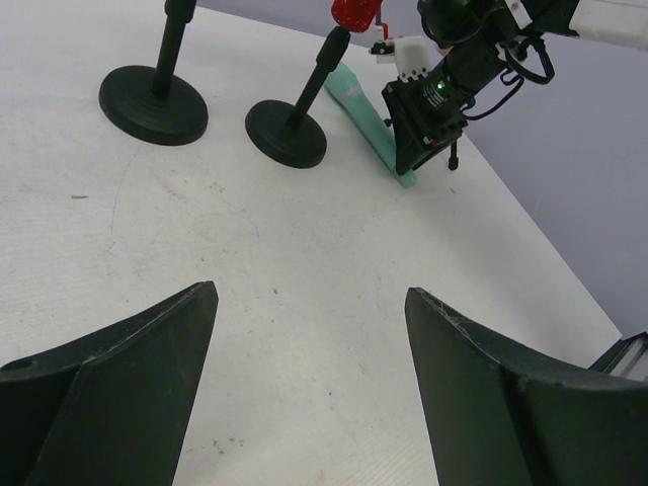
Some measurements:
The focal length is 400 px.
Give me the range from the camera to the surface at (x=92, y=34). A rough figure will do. 45 centimeters
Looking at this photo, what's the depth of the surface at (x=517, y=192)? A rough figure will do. 78 centimeters
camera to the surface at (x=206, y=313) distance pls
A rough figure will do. 14 centimeters
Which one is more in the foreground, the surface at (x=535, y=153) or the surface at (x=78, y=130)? the surface at (x=78, y=130)
